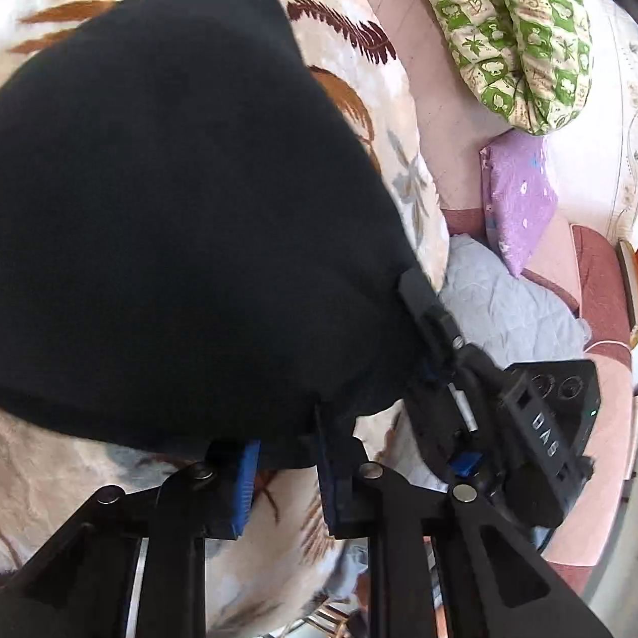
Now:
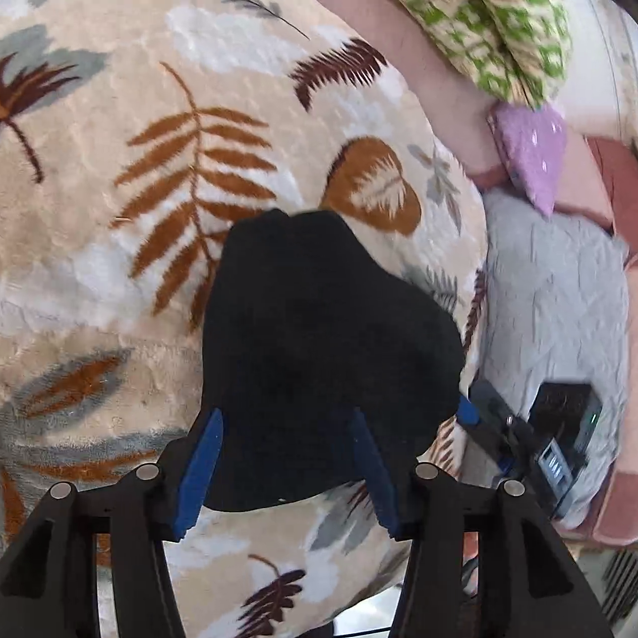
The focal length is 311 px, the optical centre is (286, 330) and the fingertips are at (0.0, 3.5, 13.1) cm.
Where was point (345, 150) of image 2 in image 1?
[316, 71]
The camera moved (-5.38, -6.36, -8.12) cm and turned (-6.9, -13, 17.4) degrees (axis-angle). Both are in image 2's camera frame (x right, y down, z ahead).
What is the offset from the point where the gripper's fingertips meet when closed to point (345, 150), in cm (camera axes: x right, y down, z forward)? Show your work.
Match in image 1: (316, 71)
Lens distortion: too large to triangulate
Estimated depth ≈ 22.4 cm
Right of the camera ≈ 4.9 cm
Down from the camera ≈ -15.0 cm
From the fingertips = (right, down, depth) - fingertips = (4.9, -15.0, 22.4) - (0.0, 3.5, 13.1) = (4.9, -18.5, 9.3) cm
Would the fingertips close on that exact spot? no
